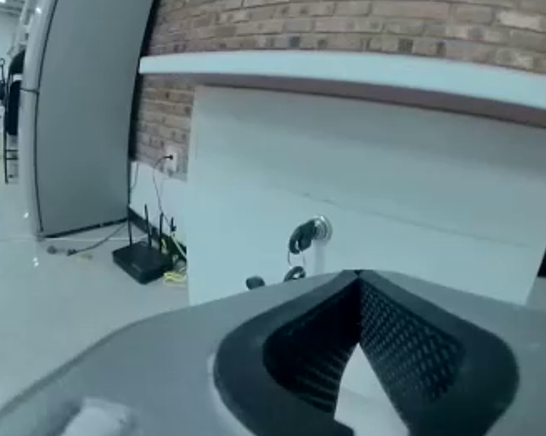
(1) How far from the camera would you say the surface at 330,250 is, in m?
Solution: 0.195 m
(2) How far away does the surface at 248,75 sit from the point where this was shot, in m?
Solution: 0.140 m
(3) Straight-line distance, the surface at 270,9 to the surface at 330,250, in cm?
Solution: 94.9 cm
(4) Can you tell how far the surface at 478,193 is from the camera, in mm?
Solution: 123 mm
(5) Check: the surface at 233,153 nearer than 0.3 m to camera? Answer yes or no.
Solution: yes
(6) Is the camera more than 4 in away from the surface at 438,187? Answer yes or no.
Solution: yes
